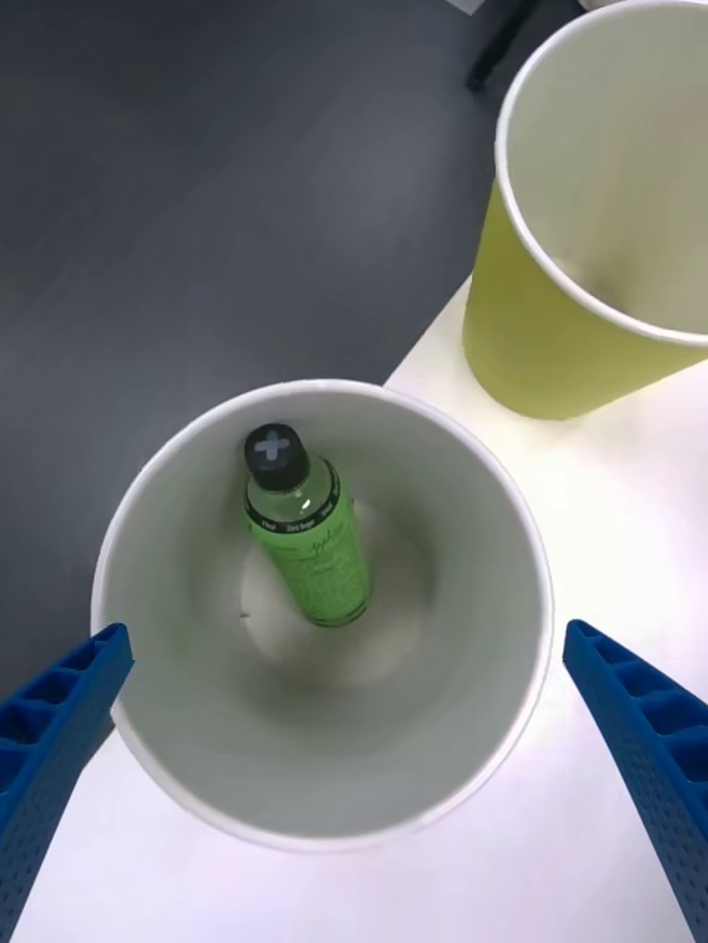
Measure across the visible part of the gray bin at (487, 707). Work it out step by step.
Physical size ≈ 20.7 cm
Edge pixels: (270, 386), (377, 842)
Apparent size = √((377 − 270)² + (842 − 386)²) = 468 px
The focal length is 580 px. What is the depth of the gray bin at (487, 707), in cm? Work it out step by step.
Distance from the camera = focal length × physical size ÷ apparent size = 580 × 20.7 ÷ 468 = 25.7 cm
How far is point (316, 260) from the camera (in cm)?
138.9
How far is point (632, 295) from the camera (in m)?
0.495
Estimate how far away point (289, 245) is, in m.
1.394
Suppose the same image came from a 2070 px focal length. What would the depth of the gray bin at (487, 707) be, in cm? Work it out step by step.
Distance from the camera = focal length × physical size ÷ apparent size = 2070 × 20.7 ÷ 468 = 91.6 cm
